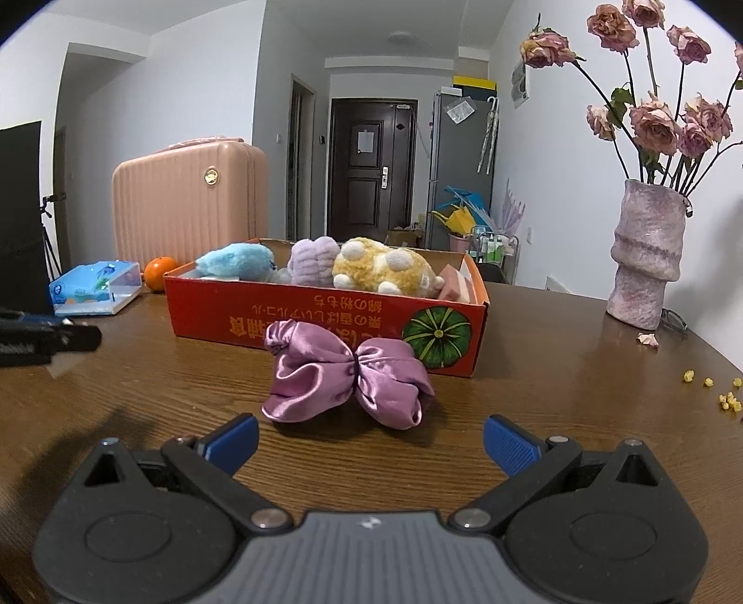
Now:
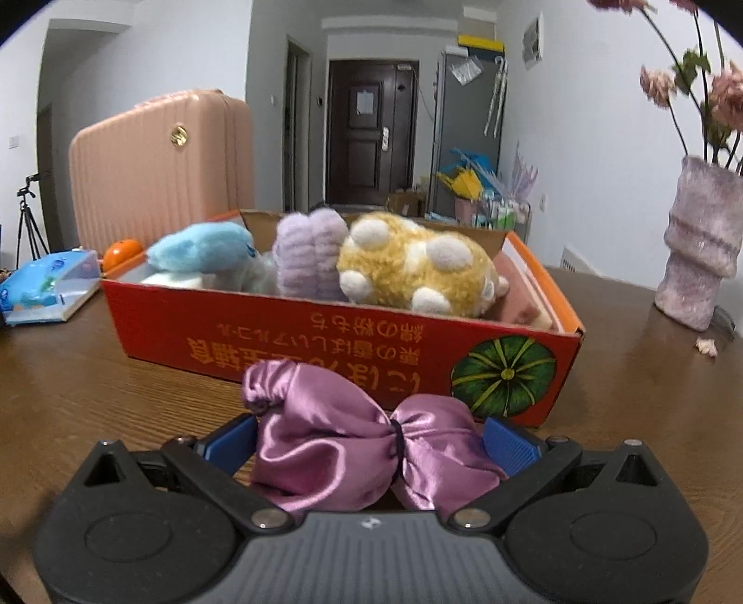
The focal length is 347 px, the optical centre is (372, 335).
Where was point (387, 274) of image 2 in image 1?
[363, 275]
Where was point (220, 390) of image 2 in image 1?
[250, 353]
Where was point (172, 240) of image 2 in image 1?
[217, 253]
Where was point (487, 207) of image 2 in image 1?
[478, 242]
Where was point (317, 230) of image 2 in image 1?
[319, 249]
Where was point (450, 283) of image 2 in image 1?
[399, 277]
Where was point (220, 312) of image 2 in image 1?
[256, 297]
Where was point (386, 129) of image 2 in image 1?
[385, 167]
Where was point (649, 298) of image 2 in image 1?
[603, 307]
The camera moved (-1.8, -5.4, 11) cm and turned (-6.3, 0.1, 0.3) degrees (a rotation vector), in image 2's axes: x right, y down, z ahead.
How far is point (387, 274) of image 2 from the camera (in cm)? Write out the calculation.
Same point in image 1: (363, 275)
Lens distortion: small
With the camera's turn undone = (363, 275) rotated by (6.3, -0.1, -0.3) degrees = (362, 235)
Disparity in y = 235 - 274 = -39 px
Pixels from centre = 235 - 335 = -100 px
Depth = (focal length * move down - pixels from centre * move ahead) / disparity = (347 * (-5.4) - (-100) * 11) / (-39) = (-1873.8 - (-1100)) / (-39) = -773.8 / (-39) = 19.8 cm
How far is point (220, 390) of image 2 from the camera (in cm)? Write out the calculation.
Same point in image 1: (250, 353)
Lens distortion: too large to triangulate
Estimated depth ≈ 21.6 cm
